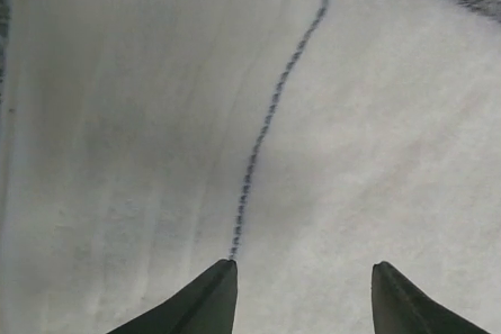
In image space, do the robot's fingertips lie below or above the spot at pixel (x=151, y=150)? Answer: below
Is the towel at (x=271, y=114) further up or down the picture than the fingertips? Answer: up
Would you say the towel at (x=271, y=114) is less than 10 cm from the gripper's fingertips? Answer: yep
